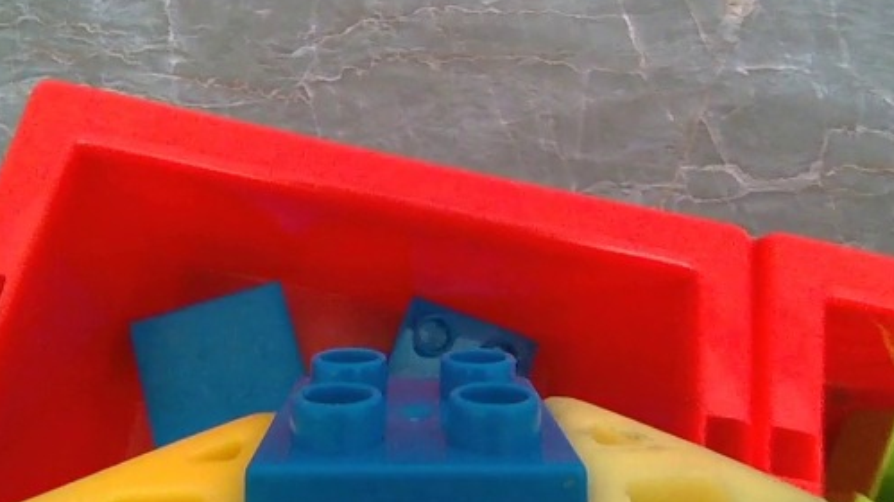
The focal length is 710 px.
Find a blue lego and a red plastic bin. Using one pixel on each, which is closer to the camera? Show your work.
Blue lego: pixel (398, 495), depth ≈ 6.5 cm
Red plastic bin: pixel (131, 208), depth ≈ 11.9 cm
Depths: 6.5 < 11.9
Closer to the camera: blue lego
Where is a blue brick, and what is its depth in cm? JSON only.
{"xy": [434, 332], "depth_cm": 15.5}
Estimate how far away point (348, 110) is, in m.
0.20
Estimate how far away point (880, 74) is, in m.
0.23
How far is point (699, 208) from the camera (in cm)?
20.2
